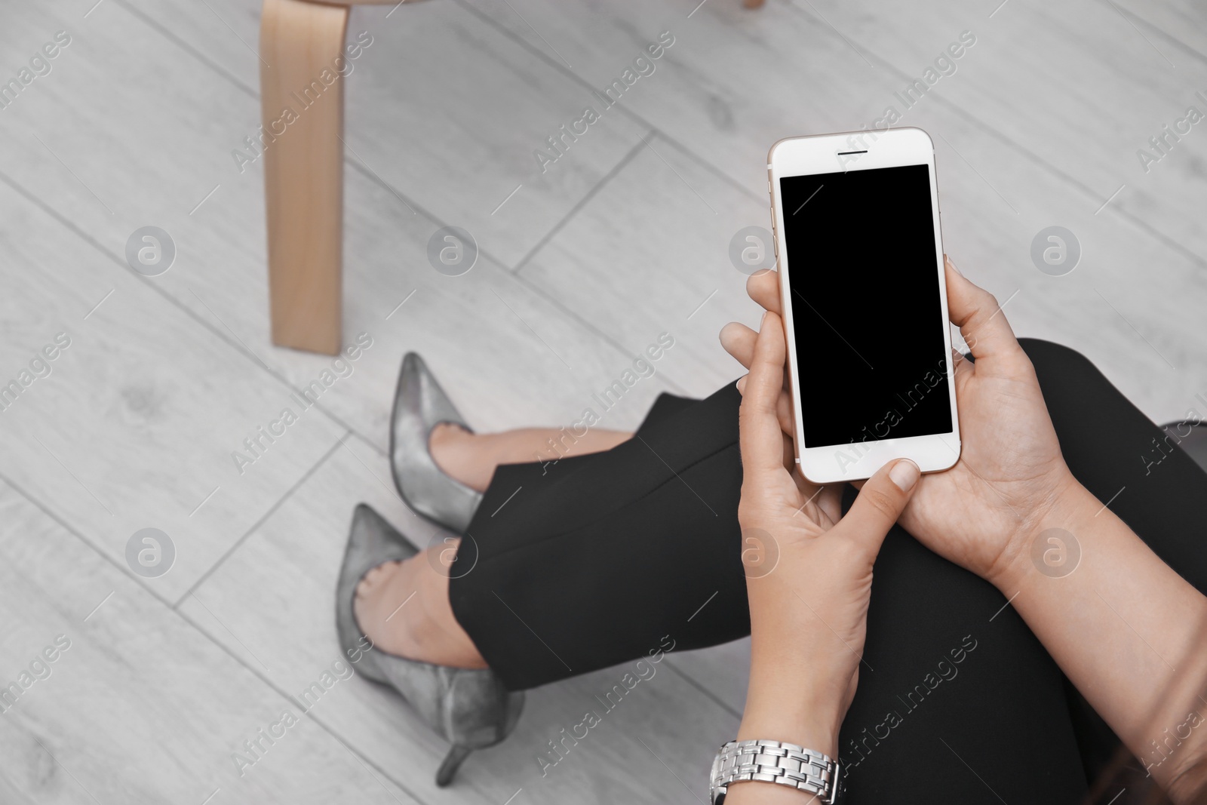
Verify: the spot at pixel [273, 563] has smaller depth from the camera than the white smartphone @ [863, 302].
A) No
B) Yes

A) No

What's the distance to the spot at pixel [501, 300] from the camera position?
A) 15.5 in
B) 34.7 in
C) 23.2 in
D) 51.9 in

B) 34.7 in

How far back from the lens is the spot at pixel [198, 592]?
A) 8.2 in
B) 16.2 in
C) 31.8 in

C) 31.8 in

In three-dimensional space, how far apart are the spot at pixel [1074, 445] and the white smartphone @ [863, 302]?
A) 4.8 in
B) 8.3 in
C) 2.8 in
D) 14.2 in

A) 4.8 in

Find the distance between the spot at pixel [1074, 445] and the camera.
A) 48.6 in
B) 12.1 in
C) 24.2 in

C) 24.2 in

